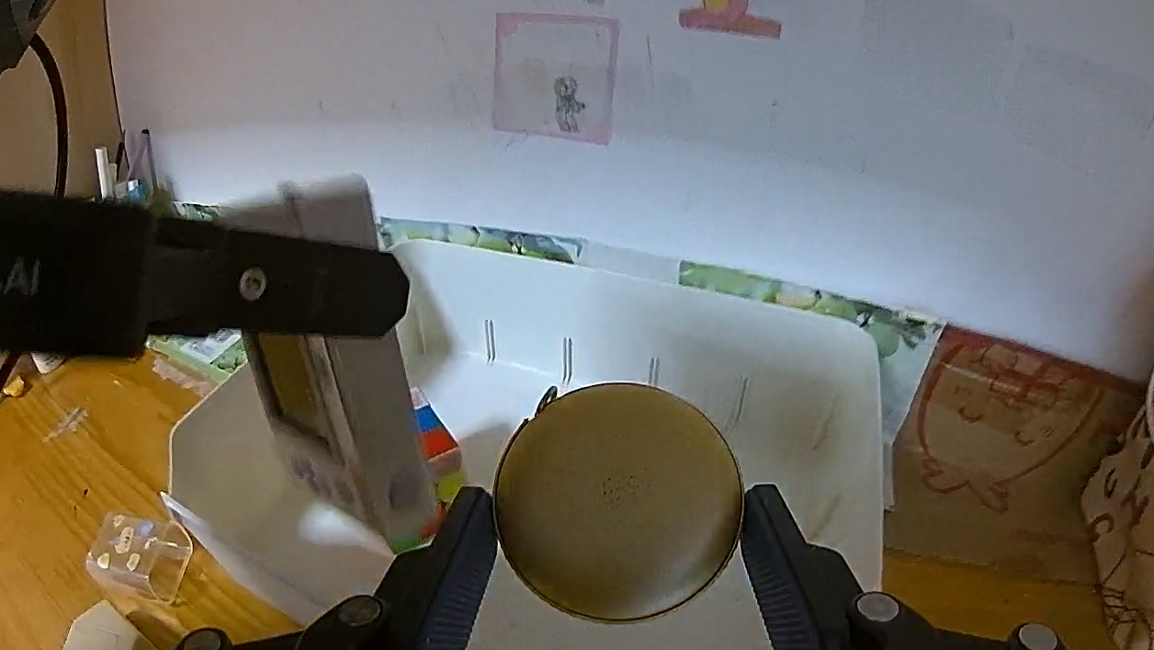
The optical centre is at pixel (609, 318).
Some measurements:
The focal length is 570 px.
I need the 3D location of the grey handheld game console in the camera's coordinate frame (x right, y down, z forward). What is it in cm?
(-6.0, 0.7, 11.0)
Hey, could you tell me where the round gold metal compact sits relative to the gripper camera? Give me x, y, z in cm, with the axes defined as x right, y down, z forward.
(0.0, 3.0, 11.1)
